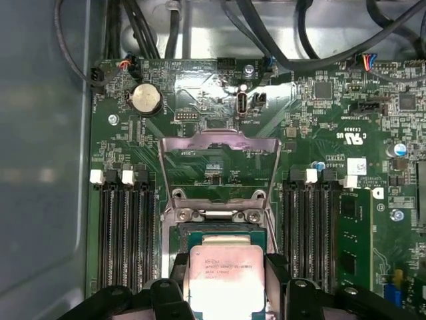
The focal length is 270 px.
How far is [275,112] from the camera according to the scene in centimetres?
18.3

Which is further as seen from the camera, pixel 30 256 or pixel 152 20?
pixel 152 20

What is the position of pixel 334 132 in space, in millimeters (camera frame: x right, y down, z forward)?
(85, -21, 181)

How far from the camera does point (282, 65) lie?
16.8cm

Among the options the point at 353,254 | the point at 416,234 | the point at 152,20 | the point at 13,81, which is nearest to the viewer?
the point at 13,81

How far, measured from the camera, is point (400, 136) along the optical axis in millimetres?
180

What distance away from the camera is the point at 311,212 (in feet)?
0.576

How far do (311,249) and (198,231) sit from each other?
0.256 feet

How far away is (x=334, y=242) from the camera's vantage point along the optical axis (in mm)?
172

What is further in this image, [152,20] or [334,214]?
[152,20]

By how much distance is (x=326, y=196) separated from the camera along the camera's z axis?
0.175 m

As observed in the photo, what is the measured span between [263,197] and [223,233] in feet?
0.128

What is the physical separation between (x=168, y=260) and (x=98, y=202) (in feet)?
0.202

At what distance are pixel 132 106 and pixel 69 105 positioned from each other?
0.039 m

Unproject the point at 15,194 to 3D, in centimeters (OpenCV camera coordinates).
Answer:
(-9.1, 1.4, 12.1)

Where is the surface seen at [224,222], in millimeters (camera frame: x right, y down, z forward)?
(8, 37, 167)

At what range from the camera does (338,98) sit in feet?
0.598

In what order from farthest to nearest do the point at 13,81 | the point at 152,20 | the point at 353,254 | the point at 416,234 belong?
the point at 152,20 → the point at 416,234 → the point at 353,254 → the point at 13,81

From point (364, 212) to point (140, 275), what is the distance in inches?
5.73

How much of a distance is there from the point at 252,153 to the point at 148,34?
0.118 m

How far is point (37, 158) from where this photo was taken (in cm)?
13.5

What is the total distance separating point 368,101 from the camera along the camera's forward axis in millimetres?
180

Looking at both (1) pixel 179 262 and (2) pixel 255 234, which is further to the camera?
(2) pixel 255 234
